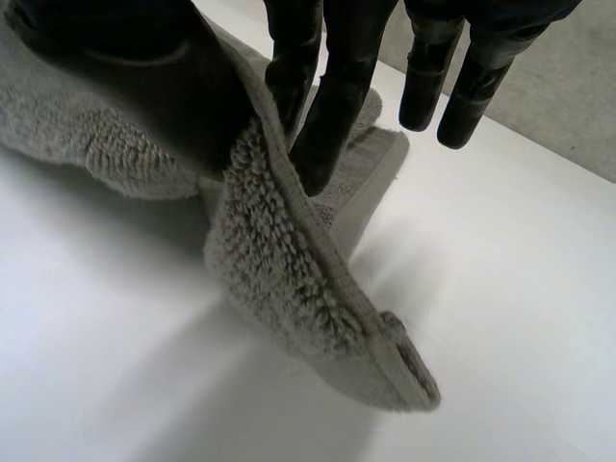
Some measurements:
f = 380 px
[INFO] lens-to-surface at (592, 403) distance: 28.3 cm
[INFO] viewer distance to the surface at (149, 350): 23.0 cm
[INFO] the surface at (123, 264) z distance from camera: 26.0 cm
[INFO] the surface at (316, 416) range from camera: 22.9 cm
[INFO] the surface at (559, 240)/the surface at (570, 423) farther from lens: the surface at (559, 240)
